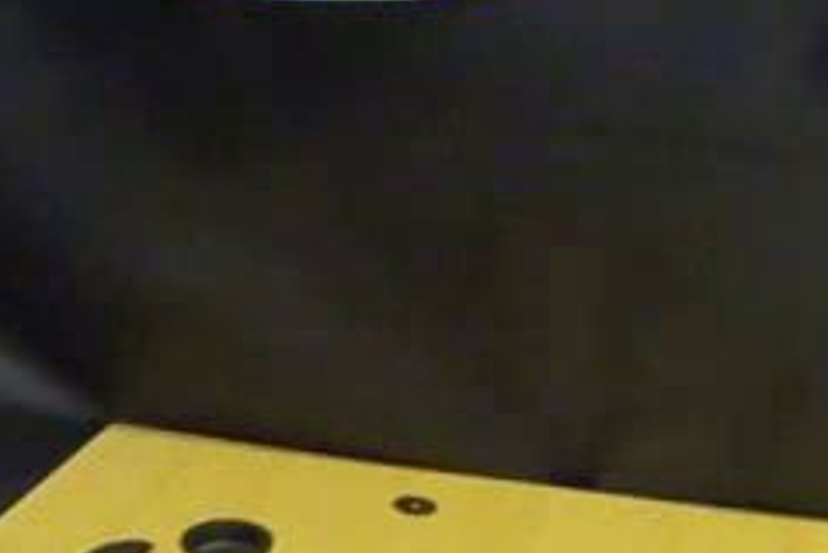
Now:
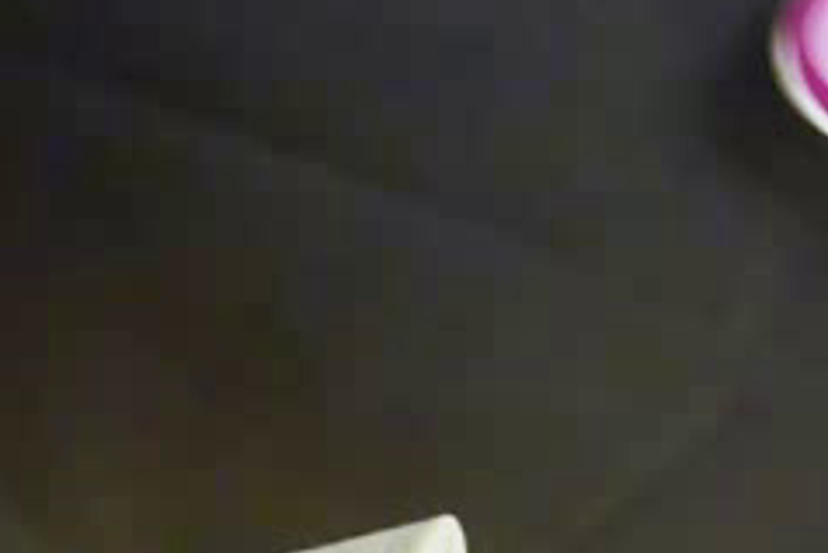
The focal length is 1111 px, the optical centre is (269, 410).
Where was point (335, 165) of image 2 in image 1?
[643, 148]
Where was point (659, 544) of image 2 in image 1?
out of view
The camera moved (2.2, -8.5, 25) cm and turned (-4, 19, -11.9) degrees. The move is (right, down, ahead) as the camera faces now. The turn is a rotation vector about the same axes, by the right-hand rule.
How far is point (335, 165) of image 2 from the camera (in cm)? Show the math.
Same point in image 1: (643, 148)
Lens distortion: too large to triangulate
Estimated depth ≈ 28.9 cm
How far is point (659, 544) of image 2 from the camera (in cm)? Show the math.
Same point in image 1: out of view, so can't triangulate
Estimated depth ≈ 35.8 cm
